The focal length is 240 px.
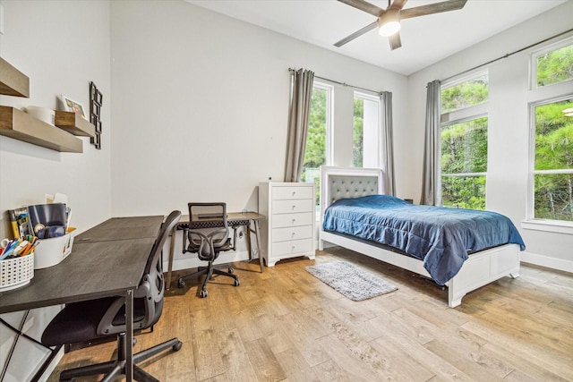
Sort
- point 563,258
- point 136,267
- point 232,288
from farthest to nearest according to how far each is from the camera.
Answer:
point 563,258
point 232,288
point 136,267

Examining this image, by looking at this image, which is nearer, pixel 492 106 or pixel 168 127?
pixel 168 127

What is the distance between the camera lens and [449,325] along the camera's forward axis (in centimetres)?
181

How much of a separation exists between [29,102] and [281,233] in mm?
2451

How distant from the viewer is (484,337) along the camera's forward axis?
65.5 inches

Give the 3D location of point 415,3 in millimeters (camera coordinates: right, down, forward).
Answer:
(1559, -2265, 2875)

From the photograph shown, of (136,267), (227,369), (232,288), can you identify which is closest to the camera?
(136,267)

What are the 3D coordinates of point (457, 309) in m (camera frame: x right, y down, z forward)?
(1.46, 1.01, 2.03)

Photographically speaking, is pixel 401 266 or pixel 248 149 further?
pixel 248 149

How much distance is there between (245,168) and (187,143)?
789mm

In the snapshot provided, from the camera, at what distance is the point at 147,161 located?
107 inches

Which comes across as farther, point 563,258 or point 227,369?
point 563,258

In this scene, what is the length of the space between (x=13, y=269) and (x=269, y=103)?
3.08 meters

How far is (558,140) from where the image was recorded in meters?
2.98

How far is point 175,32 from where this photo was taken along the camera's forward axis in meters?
2.84

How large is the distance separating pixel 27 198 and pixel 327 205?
10.6ft

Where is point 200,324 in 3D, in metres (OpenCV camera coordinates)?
(-0.65, 1.02, 1.82)

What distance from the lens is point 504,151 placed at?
3.40m

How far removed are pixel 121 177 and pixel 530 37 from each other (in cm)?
539

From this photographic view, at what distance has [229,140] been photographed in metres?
3.16

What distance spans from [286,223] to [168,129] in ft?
6.00

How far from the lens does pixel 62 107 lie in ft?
5.14

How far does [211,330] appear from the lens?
1746 millimetres
